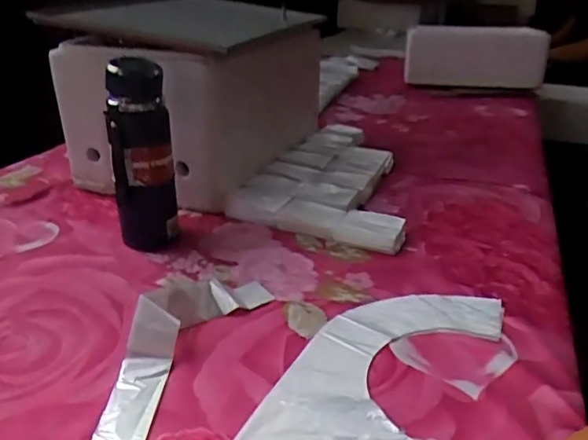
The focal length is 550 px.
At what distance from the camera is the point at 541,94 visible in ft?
4.57

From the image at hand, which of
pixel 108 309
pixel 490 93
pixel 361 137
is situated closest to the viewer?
pixel 108 309

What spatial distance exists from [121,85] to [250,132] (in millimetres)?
226

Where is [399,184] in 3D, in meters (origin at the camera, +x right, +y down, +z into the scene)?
(0.178, -0.060, 0.935)

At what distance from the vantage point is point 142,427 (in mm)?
469

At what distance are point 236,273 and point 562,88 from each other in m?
1.04

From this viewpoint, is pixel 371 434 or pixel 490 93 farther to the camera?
pixel 490 93

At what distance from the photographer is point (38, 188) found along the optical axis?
2.872 feet

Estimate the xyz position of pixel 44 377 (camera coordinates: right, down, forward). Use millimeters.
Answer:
(-233, 147, 517)

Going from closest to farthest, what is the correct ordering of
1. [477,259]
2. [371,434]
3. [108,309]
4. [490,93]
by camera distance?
[371,434] → [108,309] → [477,259] → [490,93]

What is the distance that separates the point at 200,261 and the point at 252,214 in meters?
0.11

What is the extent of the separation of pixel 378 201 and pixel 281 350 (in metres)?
0.38

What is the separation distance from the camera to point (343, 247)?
740 millimetres

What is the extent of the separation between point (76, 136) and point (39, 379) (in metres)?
0.44

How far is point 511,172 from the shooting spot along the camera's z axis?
1.02 metres

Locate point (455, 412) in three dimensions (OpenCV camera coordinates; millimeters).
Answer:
(143, 171, 492)

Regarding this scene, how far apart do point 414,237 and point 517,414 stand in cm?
32.4

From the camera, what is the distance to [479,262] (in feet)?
2.36

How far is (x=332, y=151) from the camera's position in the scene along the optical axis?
0.97m

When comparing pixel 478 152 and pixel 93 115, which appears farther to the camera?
pixel 478 152

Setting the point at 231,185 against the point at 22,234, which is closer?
the point at 22,234

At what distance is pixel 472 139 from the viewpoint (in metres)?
1.18

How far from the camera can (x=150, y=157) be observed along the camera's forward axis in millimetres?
671
